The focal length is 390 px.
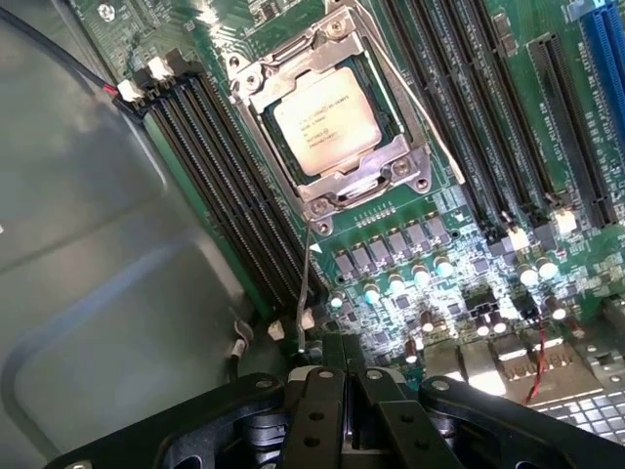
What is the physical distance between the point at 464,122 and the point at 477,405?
0.423 ft

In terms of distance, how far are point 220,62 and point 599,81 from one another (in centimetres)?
17.4

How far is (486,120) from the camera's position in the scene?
0.175m

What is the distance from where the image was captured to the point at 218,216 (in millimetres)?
219

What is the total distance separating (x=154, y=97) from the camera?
19.2cm

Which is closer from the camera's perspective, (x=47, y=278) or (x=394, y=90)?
(x=47, y=278)

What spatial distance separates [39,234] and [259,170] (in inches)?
4.14

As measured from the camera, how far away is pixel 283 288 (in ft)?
0.746

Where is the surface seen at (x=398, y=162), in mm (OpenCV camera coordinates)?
(42, -37, 186)

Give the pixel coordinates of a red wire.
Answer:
[540,364]

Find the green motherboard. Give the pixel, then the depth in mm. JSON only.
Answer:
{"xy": [410, 245], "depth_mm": 205}

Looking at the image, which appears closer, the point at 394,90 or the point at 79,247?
the point at 79,247

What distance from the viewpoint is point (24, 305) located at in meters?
0.122

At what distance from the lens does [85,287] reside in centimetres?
14.4

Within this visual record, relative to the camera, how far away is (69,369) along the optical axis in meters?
0.126

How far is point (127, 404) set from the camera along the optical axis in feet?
0.463

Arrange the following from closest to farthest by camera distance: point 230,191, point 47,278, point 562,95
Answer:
point 47,278, point 562,95, point 230,191

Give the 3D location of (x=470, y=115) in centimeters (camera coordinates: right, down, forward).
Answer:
(7.3, -5.7, 17.5)

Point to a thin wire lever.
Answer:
(431,124)

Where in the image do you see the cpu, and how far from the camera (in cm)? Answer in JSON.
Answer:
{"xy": [324, 119], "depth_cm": 18.4}

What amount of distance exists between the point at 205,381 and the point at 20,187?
113 millimetres
